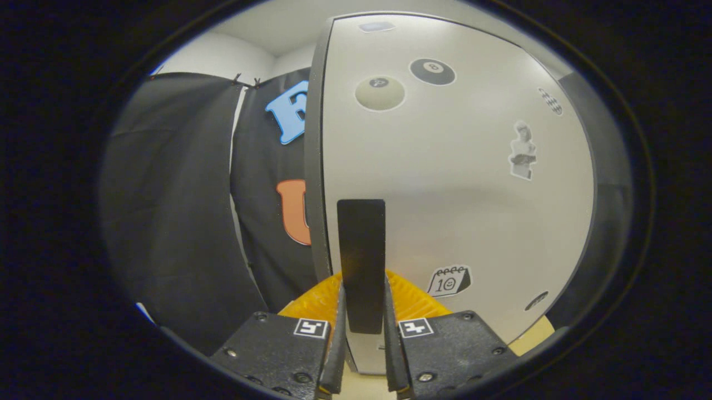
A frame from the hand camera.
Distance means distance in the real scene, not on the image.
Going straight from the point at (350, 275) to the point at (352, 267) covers 0.9 centimetres.
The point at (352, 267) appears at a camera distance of 13.0 centimetres.
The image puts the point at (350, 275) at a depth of 13.0 centimetres.
